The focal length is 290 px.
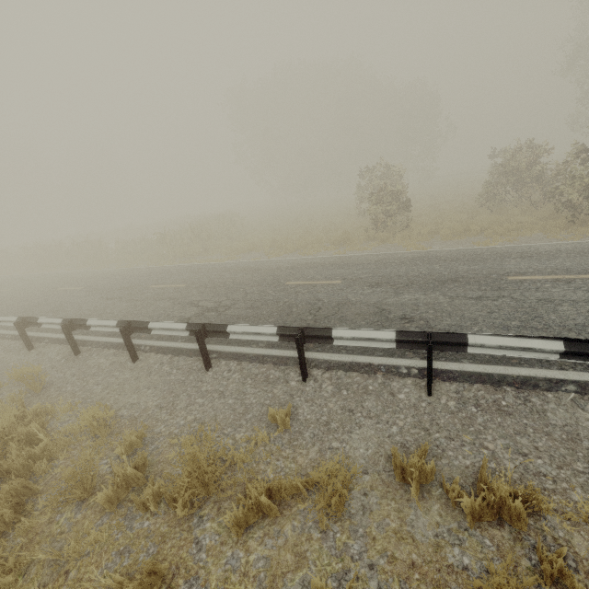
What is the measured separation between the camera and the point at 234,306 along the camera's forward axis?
8.24 metres

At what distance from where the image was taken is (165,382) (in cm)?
569

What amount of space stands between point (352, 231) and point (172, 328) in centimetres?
1257

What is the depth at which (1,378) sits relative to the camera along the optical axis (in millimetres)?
6875

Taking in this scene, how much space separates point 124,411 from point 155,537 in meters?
2.51

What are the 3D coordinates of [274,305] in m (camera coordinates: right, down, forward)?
(-0.53, 0.28, 7.83)

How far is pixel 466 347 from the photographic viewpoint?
163 inches

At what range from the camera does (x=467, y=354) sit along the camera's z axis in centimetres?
477

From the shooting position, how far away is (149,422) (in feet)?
15.4

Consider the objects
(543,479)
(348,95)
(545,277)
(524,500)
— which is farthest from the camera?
(348,95)

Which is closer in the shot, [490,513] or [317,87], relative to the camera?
[490,513]

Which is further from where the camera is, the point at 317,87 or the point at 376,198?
the point at 317,87

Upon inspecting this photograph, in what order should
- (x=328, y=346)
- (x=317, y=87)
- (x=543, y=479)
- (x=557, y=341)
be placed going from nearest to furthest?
1. (x=543, y=479)
2. (x=557, y=341)
3. (x=328, y=346)
4. (x=317, y=87)

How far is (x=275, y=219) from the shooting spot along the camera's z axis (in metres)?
27.1

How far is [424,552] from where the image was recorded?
259 centimetres

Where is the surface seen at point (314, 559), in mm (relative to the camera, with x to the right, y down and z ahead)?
(180, 2406, 2678)

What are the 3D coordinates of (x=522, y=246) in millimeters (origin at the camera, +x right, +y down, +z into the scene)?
(7390, -1568, 9555)

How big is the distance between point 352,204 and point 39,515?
30.2 metres

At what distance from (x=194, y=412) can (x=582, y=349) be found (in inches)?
212

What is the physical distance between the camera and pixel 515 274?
7207 millimetres

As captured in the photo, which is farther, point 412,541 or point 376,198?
point 376,198
